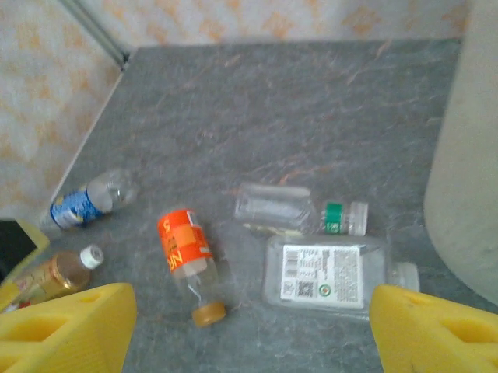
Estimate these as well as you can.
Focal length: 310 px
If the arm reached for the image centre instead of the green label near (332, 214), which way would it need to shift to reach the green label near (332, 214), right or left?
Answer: Right
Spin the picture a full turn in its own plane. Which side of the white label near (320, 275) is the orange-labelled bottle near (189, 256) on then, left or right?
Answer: Left
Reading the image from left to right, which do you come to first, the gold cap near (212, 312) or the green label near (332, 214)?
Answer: The gold cap
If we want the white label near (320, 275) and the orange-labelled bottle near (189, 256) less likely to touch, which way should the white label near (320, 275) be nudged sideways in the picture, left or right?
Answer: Right
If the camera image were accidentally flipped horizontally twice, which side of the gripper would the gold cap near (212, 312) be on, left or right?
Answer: Left
